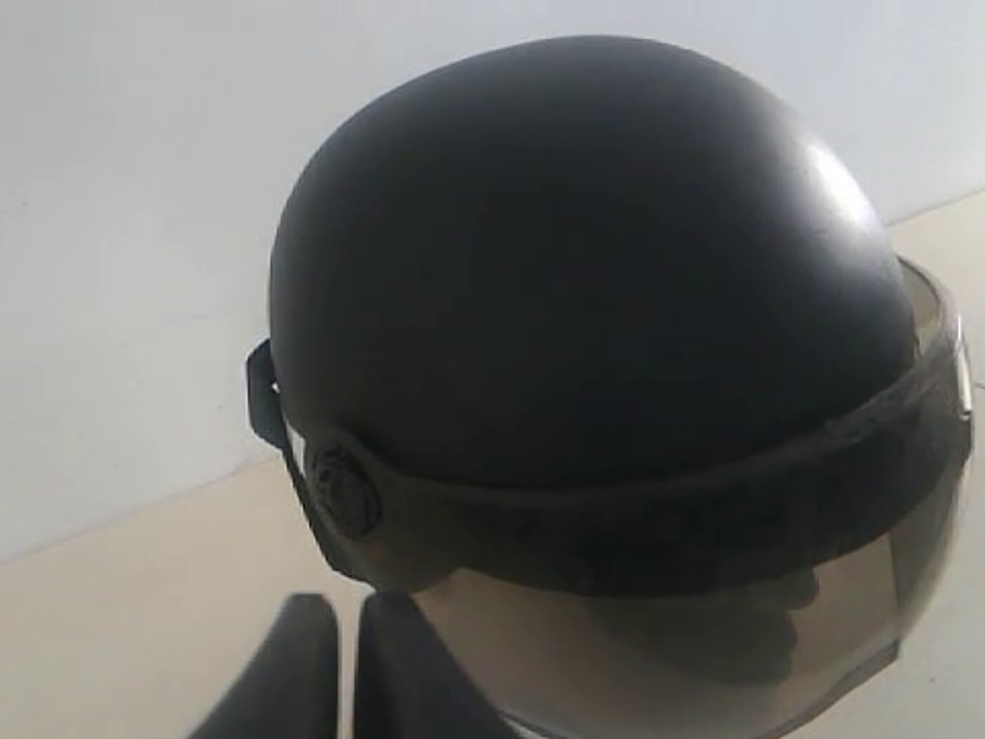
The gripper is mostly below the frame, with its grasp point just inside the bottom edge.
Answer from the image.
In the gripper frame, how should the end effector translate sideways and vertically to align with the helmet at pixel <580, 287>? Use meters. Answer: 0.052m to the right, then 0.024m up
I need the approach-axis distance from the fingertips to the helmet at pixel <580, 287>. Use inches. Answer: 5.3in
